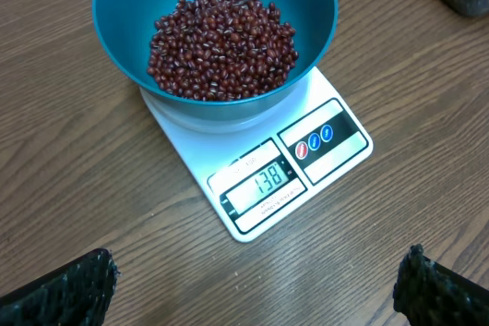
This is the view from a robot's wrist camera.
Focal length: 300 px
- Find: distance between gripper tips and the scale near (263, 160).
- 0.166 meters
- How far is the bowl near (125, 12) from where the fingertips are?
- 0.222 meters
- If the hand keeps moving straight where it points, how far until the fingertips are level with the display near (265, 182)?
- 0.149 meters
- Q: lateral offset of the display near (265, 182) from the end effector's fingertips.
- right 0.004 meters
